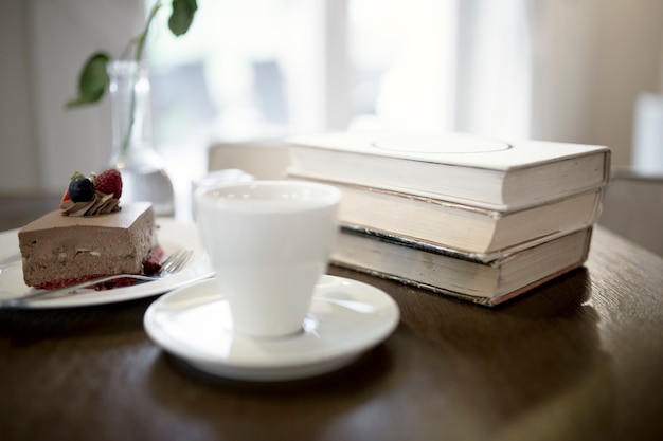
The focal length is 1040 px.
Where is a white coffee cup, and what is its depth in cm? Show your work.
Location: (268, 249)
Opposite edges: (266, 336), (269, 181)
Apparent span = √((269 − 266)² + (336 − 181)²) = 155 px
Real span ≈ 8.7 cm
Depth = focal length × real span / apparent span = 1040 × 8.7 / 155 = 58.4 cm
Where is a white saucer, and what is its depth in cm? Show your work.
Location: (275, 357)
Opposite edges: (148, 334), (396, 324)
Apparent span = √((396 − 148)² + (334 − 324)²) = 248 px
Real span ≈ 14.2 cm
Depth = focal length × real span / apparent span = 1040 × 14.2 / 248 = 59.5 cm
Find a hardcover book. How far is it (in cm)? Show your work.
Location: (451, 167)
Opposite edges: (292, 158), (607, 177)
Apparent span = √((607 − 292)² + (177 − 158)²) = 316 px
Real span ≈ 21.6 cm
Depth = focal length × real span / apparent span = 1040 × 21.6 / 316 = 71.1 cm
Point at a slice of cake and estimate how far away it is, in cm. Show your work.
Location: (90, 236)
Opposite edges: (22, 258), (154, 216)
Apparent span = √((154 − 22)² + (258 − 216)²) = 139 px
Real span ≈ 9.3 cm
Depth = focal length × real span / apparent span = 1040 × 9.3 / 139 = 69.6 cm
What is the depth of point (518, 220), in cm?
68.5
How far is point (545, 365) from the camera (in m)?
0.59
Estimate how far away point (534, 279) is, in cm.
71.8
